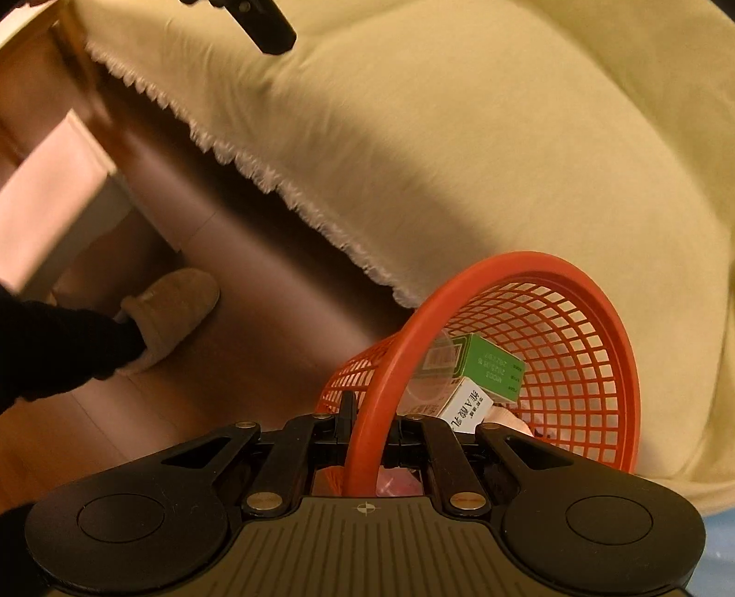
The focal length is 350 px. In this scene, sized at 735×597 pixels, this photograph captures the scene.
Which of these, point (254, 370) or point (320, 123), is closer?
point (320, 123)

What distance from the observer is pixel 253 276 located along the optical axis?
658 millimetres

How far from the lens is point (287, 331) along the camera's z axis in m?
0.65

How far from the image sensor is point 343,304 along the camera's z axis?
680 millimetres

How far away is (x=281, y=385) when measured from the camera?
63.6 centimetres

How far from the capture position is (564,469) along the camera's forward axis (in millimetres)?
59

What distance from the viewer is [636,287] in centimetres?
35.5

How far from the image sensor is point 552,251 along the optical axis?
33.1 cm

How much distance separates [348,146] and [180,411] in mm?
574

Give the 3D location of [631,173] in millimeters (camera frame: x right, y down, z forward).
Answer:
(418, -206, 405)

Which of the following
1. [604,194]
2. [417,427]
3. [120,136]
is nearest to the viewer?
[417,427]

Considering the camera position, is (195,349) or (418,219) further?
(195,349)

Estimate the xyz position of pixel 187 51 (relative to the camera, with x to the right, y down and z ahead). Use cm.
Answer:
(-27.4, -38.3, 37.6)

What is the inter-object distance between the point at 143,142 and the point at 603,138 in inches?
37.19

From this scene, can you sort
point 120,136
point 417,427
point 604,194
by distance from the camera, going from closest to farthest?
point 417,427 < point 604,194 < point 120,136

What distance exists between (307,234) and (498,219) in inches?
17.42

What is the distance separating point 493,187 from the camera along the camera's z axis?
0.33 m

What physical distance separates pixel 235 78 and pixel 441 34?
0.29 metres

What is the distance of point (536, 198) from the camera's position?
337mm

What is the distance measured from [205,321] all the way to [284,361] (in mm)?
178

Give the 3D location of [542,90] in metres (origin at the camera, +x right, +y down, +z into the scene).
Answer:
(0.254, -0.310, 0.393)

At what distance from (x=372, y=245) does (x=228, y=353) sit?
13.86 inches

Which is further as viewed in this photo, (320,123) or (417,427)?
(320,123)
